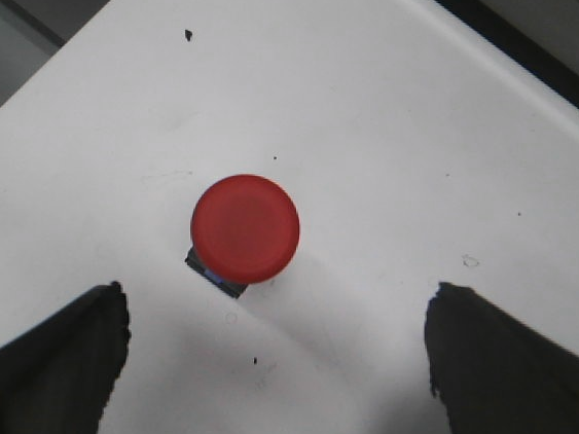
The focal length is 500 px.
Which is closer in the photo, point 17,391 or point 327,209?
point 17,391

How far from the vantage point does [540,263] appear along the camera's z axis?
273 mm

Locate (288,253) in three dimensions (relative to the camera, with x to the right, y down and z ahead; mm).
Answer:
(0, 13, 176)

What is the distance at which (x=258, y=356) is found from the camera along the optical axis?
239 mm

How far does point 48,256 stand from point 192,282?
66mm

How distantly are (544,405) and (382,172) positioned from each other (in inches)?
7.84

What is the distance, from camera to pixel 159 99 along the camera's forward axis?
25.5 centimetres

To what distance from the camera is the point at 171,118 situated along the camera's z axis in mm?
254

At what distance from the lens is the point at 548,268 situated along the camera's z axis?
274 millimetres

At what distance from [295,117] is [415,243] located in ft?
0.297

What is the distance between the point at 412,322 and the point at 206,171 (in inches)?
5.04

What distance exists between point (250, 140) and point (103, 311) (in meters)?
0.164

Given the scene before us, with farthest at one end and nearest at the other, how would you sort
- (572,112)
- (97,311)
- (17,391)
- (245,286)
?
1. (572,112)
2. (245,286)
3. (97,311)
4. (17,391)

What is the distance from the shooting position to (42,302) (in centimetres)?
22.7

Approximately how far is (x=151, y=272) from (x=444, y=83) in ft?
0.617

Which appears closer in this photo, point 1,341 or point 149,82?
point 1,341

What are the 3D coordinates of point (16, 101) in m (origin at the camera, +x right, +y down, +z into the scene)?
(-0.132, -0.056, 0.243)

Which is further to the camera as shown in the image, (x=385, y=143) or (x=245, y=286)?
(x=385, y=143)

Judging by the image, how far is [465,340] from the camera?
10.1cm

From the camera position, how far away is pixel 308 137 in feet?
0.864

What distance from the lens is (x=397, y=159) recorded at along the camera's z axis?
0.270 m

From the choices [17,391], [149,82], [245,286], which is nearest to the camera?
[17,391]

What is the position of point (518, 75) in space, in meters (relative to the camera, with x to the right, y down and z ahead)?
(0.132, -0.082, 0.294)
